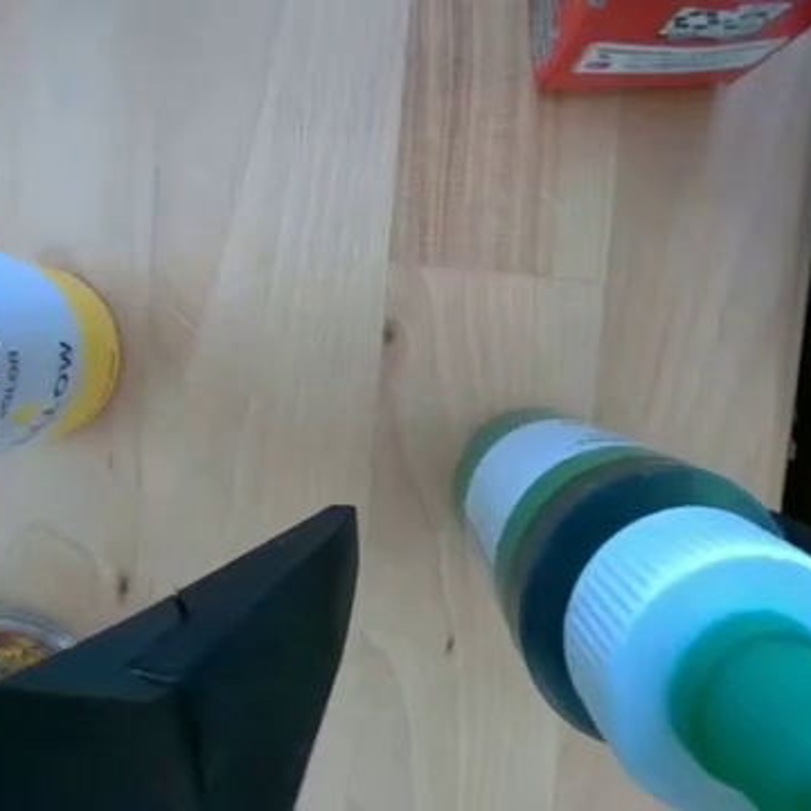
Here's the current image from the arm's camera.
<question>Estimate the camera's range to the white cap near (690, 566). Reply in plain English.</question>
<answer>Looking through the camera, the white cap near (690, 566) is about 68 mm away.</answer>
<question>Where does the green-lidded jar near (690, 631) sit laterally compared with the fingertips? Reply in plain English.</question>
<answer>For the fingers to line up with the green-lidded jar near (690, 631), the hand should shift 10 mm to the right.</answer>
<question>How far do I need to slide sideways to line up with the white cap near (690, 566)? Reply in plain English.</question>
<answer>I need to move sideways to line up with the white cap near (690, 566), and the move is 10 mm to the right.</answer>
